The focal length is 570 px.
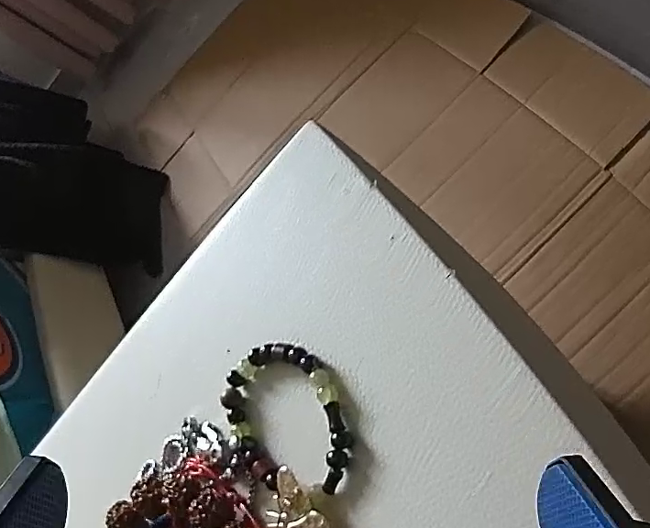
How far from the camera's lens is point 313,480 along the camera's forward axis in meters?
0.207

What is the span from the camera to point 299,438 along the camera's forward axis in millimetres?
217

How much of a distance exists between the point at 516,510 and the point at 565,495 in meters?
0.069

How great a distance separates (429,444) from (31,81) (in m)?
1.620

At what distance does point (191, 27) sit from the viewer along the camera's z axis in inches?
51.11

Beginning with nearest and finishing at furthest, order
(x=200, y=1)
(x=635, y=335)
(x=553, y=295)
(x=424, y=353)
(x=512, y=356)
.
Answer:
(x=512, y=356) → (x=424, y=353) → (x=635, y=335) → (x=553, y=295) → (x=200, y=1)

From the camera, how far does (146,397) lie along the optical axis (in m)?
0.279

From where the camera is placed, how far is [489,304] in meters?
0.204

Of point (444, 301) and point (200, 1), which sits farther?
point (200, 1)

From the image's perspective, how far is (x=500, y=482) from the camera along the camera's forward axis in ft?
0.542

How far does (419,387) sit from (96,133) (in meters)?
1.422

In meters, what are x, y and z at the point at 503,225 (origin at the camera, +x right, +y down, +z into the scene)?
(0.220, -0.049, 0.672)

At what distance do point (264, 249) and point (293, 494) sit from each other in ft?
0.367

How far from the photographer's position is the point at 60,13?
127.4 cm

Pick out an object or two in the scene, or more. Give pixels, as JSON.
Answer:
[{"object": "bead bracelet", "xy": [289, 413]}]

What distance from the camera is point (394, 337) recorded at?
0.206m

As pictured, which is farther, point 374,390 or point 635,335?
point 635,335

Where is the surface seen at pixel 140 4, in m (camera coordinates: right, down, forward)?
(-0.508, -0.741, 1.416)
